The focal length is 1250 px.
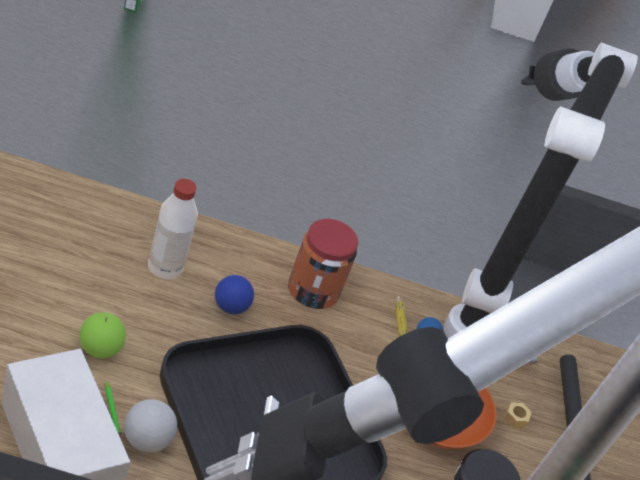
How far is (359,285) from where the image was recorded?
189.8 centimetres

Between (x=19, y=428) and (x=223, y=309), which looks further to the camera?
(x=223, y=309)

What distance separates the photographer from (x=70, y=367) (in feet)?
5.086

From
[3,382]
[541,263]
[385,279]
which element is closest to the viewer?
[3,382]

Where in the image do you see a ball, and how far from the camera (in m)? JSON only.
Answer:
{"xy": [234, 294], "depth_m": 1.752}

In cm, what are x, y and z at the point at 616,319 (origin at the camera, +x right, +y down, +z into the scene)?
(77.1, 20.7, 324.7)

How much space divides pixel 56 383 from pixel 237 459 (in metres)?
0.479

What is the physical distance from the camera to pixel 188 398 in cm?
166.5

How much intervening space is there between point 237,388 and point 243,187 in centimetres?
157.3

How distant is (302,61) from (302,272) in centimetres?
196.0

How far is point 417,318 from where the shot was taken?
6.172 feet

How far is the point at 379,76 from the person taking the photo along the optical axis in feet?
12.207

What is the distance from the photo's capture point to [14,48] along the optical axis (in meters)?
3.382

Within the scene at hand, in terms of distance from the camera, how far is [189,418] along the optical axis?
1643 millimetres

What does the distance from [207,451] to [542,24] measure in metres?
2.872

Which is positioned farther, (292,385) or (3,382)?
(292,385)

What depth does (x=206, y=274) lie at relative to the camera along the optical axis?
1.833 meters

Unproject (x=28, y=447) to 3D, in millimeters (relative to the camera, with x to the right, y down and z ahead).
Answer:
(-352, 250, 1505)
